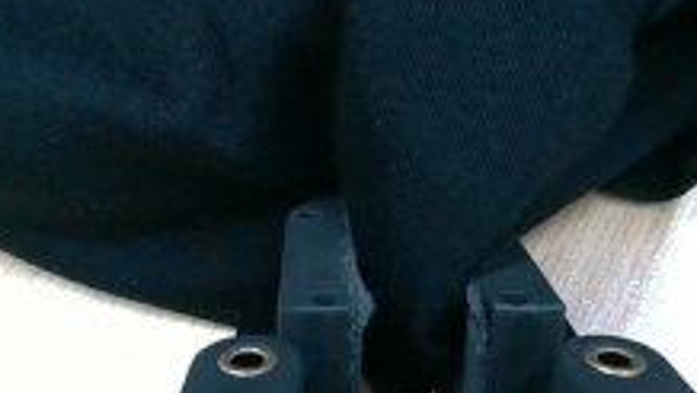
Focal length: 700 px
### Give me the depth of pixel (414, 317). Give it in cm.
8.2 cm

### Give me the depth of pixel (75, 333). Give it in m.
0.117 m

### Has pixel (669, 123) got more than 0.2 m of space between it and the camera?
no

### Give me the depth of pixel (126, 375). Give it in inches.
4.4 in

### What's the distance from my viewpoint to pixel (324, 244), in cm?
8.8 cm

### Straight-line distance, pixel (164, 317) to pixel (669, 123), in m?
0.081 m

